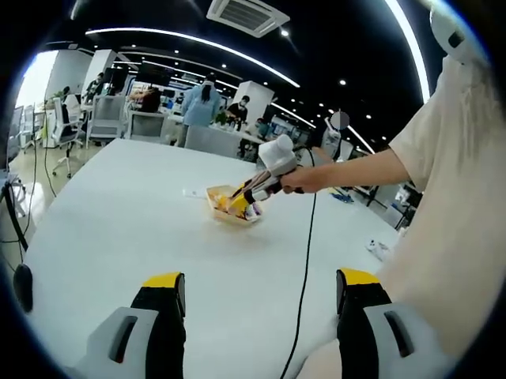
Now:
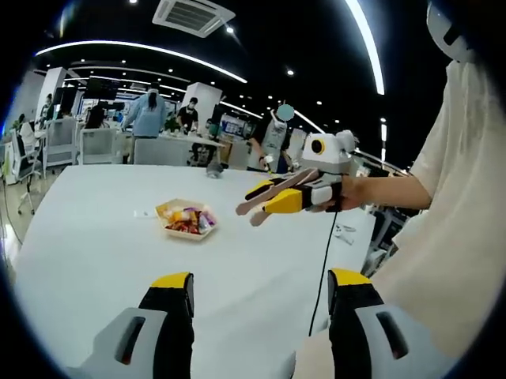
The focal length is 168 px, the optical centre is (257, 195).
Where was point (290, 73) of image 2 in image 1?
[342, 82]
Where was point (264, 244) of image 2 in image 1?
[303, 242]
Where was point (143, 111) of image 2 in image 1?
[195, 102]
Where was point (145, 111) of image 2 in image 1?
[198, 102]
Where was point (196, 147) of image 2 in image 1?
[244, 143]
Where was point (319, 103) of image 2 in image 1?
[368, 116]
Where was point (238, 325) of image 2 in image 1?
[267, 311]
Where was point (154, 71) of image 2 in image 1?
[207, 65]
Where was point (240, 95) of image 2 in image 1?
[292, 98]
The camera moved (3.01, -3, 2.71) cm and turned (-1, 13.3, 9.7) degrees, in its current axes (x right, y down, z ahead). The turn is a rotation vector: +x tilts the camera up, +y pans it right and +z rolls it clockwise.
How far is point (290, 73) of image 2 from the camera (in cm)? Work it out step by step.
Match in image 1: (342, 82)
Lens distortion: too large to triangulate
Estimated depth ≈ 311.9 cm
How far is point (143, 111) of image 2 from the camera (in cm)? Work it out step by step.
Match in image 1: (195, 102)
Lens distortion: too large to triangulate
Estimated depth ≈ 152.7 cm
